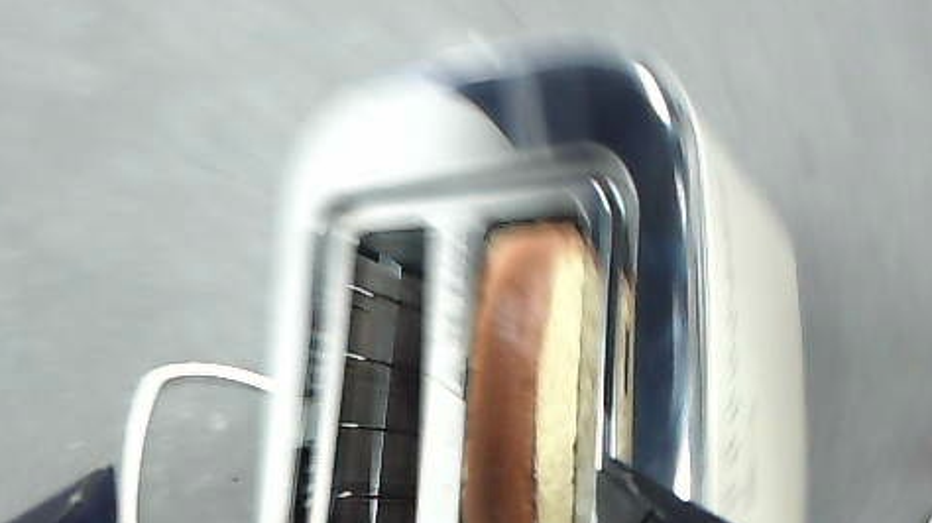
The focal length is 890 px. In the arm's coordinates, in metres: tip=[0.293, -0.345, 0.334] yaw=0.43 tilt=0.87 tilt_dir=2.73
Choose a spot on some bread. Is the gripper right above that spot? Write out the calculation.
Bread: pixel (529, 417)
Where the gripper would land: (836, 520)
Error right in the picture ≈ -0.026 m
Error up in the picture ≈ 0.024 m
Picture right, in the arm's axes = (cos(yaw), sin(yaw)) = (cos(0.43), sin(0.43)) = (0.909, 0.417)
Picture up, in the arm's axes = (-sin(yaw), cos(yaw)) = (-0.417, 0.909)
Move = error right × picture right + error up × picture up = -0.026 × (0.909, 0.417) + 0.024 × (-0.417, 0.909) = (-0.034, 0.011) m
New position = tip + move = (0.293, -0.345) + (-0.034, 0.011) = (0.259, -0.334) m
Length of the move = √((-0.034)² + 0.011²) = 0.036 m
Lined up (within 0.02 m)? 0.036 ≥ 0.02, so no
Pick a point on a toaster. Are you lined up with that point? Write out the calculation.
Toaster: pixel (746, 333)
Where the gripper would land: (836, 520)
Error right in the picture ≈ 0.003 m
Error up in the picture ≈ 0.060 m
Picture right, in the arm's axes = (cos(yaw), sin(yaw)) = (cos(0.43), sin(0.43)) = (0.909, 0.417)
Picture up, in the arm's axes = (-sin(yaw), cos(yaw)) = (-0.417, 0.909)
Move = error right × picture right + error up × picture up = 0.003 × (0.909, 0.417) + 0.060 × (-0.417, 0.909) = (-0.022, 0.056) m
New position = tip + move = (0.293, -0.345) + (-0.022, 0.056) = (0.271, -0.289) m
Length of the move = √((-0.022)² + 0.056²) = 0.060 m
Lined up (within 0.02 m)? 0.060 ≥ 0.02, so no
